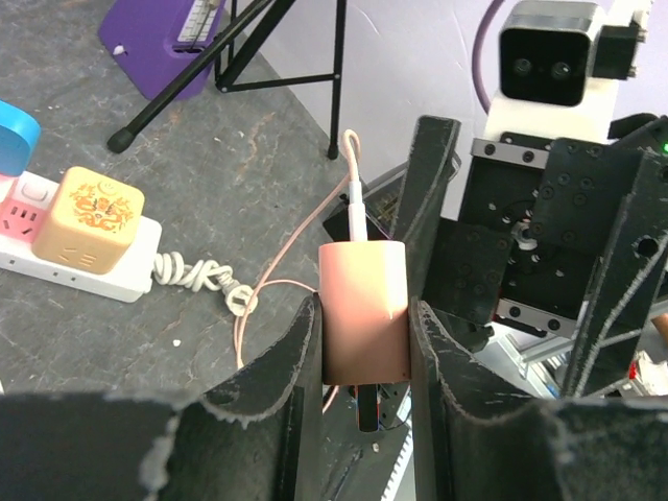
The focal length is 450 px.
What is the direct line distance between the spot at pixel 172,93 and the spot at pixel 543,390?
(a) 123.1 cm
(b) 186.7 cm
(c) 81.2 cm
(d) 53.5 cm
c
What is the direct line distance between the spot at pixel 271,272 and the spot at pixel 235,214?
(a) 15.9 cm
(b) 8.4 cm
b
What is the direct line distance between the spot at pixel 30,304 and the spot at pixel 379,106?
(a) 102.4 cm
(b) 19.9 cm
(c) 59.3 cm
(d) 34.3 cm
c
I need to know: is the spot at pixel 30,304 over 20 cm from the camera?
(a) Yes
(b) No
a
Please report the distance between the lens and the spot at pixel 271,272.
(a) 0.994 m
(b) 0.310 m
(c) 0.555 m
c
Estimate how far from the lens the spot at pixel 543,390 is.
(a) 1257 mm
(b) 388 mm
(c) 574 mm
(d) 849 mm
d
